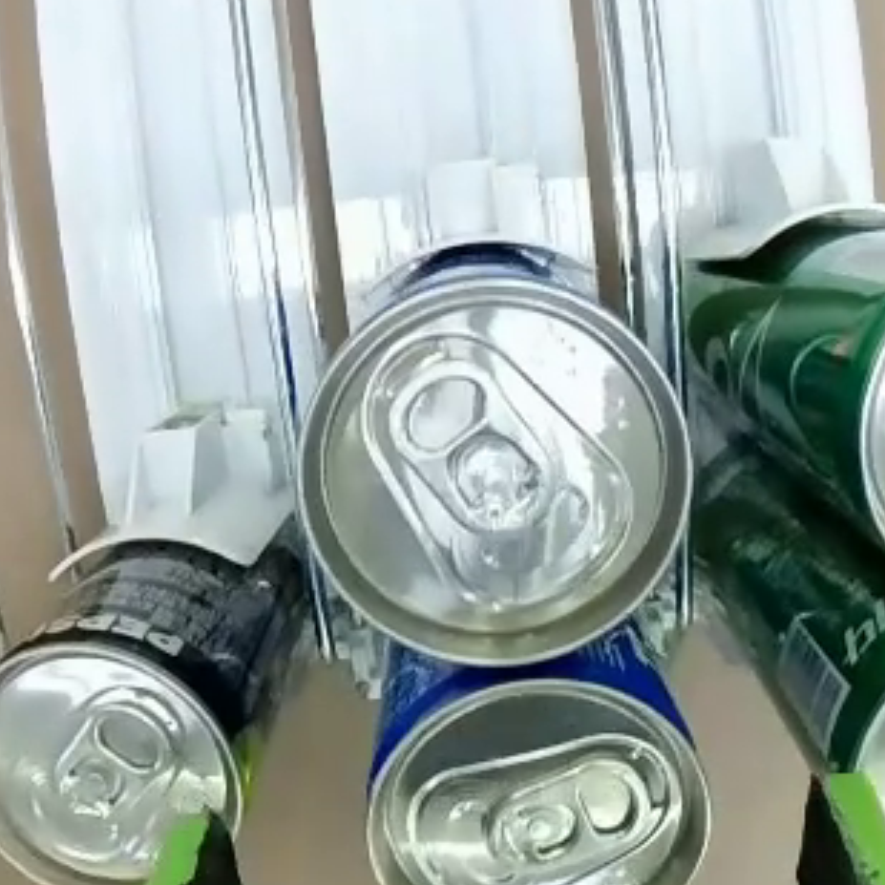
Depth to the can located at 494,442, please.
The distance from the camera to the can located at 494,442 is 13.1cm.
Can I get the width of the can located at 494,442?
The true width of the can located at 494,442 is 5.0cm.
